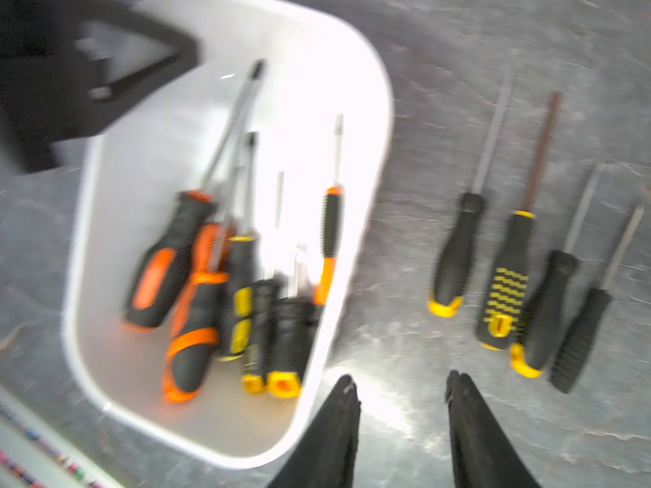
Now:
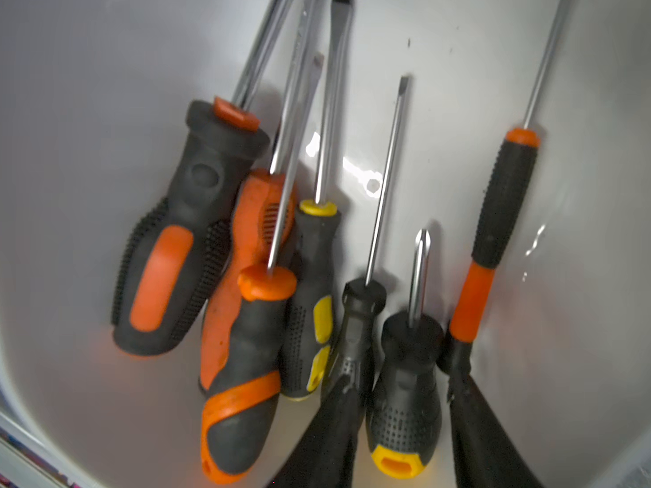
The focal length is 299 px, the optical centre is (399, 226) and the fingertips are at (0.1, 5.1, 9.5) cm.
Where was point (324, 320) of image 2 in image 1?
[244, 302]
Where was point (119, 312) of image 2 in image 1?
[130, 302]
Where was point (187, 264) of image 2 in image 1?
[169, 269]
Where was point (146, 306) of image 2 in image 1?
[144, 293]
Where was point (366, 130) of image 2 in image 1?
[264, 198]
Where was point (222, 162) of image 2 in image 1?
[193, 216]
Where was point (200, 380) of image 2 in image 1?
[171, 336]
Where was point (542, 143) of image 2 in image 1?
[341, 192]
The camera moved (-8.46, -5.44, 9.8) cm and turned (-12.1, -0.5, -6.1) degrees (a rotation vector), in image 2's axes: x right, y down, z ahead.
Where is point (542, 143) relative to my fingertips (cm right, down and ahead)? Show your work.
Match in image 1: (341, 192)
Lens distortion: small
Without the rotation = (341, 192) rotated by (12.1, 0.5, 6.1) degrees = (348, 119)
Disparity in x = 348 - 542 = -194 px
Pixels from centre = 348 - 399 = -51 px
Depth = (focal length * move right - pixels from centre * move ahead) / disparity = (299 * (-8.46) - (-51) * 9.8) / (-194) = (-2529.54 - (-499.8)) / (-194) = -2029.74 / (-194) = 10.5 cm
Right of the camera: about 5.0 cm
Down from the camera: about -2.7 cm
From the fingertips = (right, down, depth) - fingertips = (5.0, -2.7, 10.5) - (0.1, 5.1, 9.5) = (4.9, -7.8, 1.0) cm
Between the fingers? no
